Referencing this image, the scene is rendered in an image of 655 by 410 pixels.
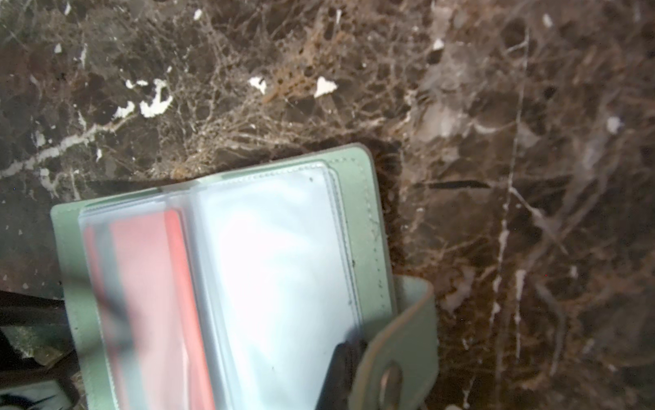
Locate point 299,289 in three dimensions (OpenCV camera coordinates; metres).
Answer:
(-0.009, 0.028, 0.100)

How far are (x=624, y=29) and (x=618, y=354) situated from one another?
79 millimetres

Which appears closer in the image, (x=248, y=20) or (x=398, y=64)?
(x=398, y=64)

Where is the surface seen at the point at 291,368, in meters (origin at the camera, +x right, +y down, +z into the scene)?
(-0.013, 0.056, 0.104)

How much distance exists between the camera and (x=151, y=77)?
131 millimetres

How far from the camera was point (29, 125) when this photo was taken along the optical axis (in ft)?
0.58

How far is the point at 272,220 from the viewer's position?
3.92 inches

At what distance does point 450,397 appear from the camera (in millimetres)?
89

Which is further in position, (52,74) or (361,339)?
(52,74)

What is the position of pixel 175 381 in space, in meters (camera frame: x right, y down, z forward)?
(-0.065, 0.071, 0.125)

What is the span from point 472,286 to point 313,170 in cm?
6.1

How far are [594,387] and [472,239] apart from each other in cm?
4.9

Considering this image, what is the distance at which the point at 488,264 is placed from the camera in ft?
0.26

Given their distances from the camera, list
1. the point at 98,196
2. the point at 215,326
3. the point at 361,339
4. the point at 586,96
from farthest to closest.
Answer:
1. the point at 98,196
2. the point at 215,326
3. the point at 361,339
4. the point at 586,96

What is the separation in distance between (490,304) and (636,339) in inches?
1.38

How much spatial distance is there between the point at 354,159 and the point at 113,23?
5.45 inches

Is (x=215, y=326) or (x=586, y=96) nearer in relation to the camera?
(x=586, y=96)

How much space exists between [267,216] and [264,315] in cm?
3.5

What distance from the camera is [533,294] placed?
76 mm

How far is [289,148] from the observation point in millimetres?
105

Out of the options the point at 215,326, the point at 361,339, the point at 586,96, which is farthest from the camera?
the point at 215,326

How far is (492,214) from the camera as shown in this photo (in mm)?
78

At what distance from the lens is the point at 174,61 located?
124mm
